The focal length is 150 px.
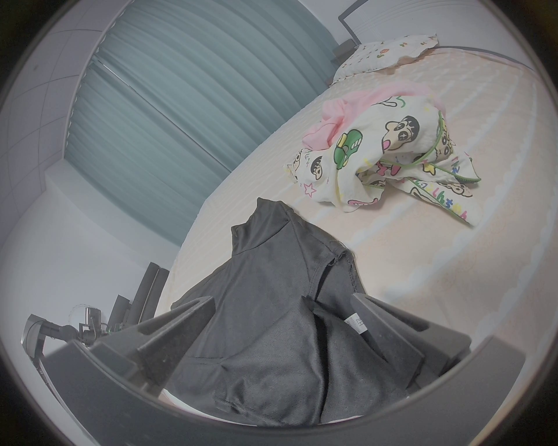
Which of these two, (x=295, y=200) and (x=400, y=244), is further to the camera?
(x=295, y=200)

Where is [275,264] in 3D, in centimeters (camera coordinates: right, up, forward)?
(-0.6, -6.7, 23.7)

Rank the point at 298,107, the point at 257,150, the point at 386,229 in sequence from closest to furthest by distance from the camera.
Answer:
the point at 386,229, the point at 257,150, the point at 298,107

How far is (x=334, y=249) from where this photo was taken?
0.564ft

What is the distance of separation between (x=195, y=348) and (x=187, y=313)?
0.310m

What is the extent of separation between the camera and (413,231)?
0.421ft

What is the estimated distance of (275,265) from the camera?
23.5cm

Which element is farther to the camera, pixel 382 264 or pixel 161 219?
pixel 161 219

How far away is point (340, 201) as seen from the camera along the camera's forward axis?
191mm

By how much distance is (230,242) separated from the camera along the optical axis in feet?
1.364

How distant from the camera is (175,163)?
1433mm

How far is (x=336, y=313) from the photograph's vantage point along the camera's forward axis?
0.134m

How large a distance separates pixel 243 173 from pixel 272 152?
0.265 m

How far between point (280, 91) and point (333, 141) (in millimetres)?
1421

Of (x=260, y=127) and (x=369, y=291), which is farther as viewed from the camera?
(x=260, y=127)

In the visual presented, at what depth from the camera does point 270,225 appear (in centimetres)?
29.8

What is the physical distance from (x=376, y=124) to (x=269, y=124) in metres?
1.475

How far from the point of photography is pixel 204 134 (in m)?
1.277

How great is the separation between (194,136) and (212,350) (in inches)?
67.08

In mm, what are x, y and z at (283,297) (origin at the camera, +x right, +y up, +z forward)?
(6, -100, 190)

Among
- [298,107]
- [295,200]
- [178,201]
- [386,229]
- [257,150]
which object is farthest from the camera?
[178,201]

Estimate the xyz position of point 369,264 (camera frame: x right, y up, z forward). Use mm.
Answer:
(99, -46, 147)

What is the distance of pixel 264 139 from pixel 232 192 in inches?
36.60
